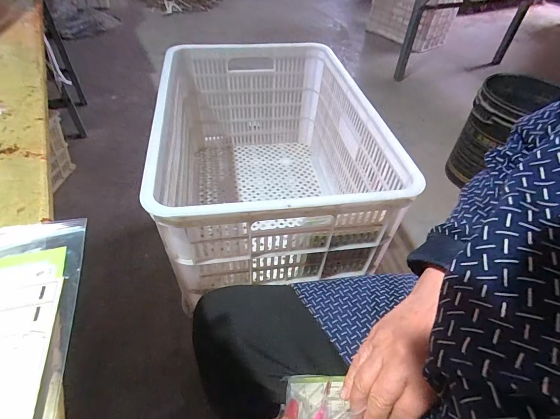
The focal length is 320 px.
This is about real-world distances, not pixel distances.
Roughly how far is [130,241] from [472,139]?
134.3 centimetres

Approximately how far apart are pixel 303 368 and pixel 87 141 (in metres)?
1.513

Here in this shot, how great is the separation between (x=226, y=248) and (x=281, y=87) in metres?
0.554

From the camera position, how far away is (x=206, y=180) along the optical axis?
910 mm

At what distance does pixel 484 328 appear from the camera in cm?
15.0

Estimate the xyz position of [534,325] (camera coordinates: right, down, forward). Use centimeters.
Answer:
(11.5, 5.2, 14.5)

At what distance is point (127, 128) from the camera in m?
1.494

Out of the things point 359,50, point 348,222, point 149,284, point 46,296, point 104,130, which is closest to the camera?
point 46,296

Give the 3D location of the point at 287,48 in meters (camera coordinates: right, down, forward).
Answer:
(0.020, -0.422, 0.838)

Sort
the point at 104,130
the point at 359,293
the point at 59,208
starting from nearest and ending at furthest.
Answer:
the point at 359,293 < the point at 59,208 < the point at 104,130

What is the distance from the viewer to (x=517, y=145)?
1.119 feet

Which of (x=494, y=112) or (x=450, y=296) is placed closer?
(x=450, y=296)

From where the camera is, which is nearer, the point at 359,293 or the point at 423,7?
the point at 359,293

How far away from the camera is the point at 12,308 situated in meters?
0.219

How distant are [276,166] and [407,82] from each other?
169.9 centimetres

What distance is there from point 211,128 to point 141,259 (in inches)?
19.71

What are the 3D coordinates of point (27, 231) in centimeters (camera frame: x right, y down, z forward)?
(-20.8, 1.8, 26.4)

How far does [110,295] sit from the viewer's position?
0.971 m

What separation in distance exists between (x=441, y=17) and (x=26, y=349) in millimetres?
2874

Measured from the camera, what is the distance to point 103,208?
1202 mm

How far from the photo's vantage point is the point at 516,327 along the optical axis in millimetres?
147

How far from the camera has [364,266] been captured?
0.611 metres

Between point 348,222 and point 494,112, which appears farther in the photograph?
point 494,112
